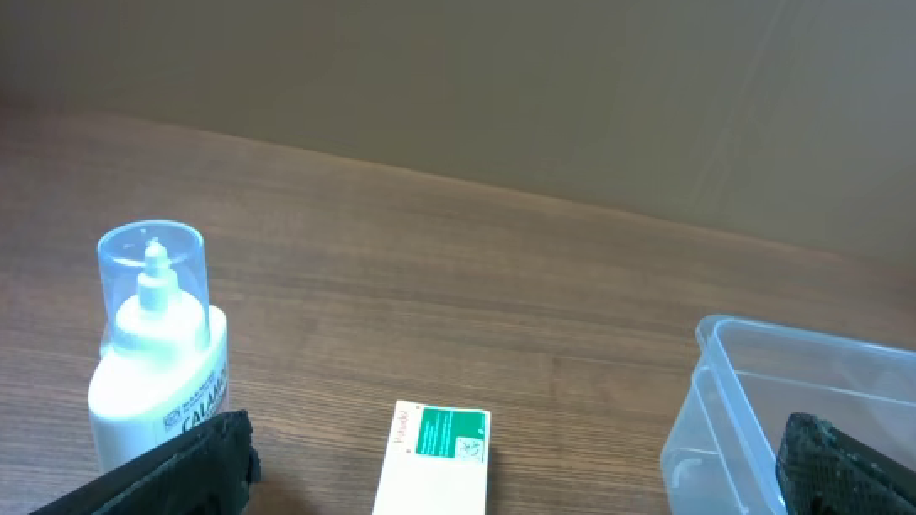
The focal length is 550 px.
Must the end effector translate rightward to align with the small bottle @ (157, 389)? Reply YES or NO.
NO.
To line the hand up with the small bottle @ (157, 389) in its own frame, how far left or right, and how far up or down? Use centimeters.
left: 12.3, then down: 5.3
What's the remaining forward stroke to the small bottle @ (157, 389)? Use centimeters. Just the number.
7.3
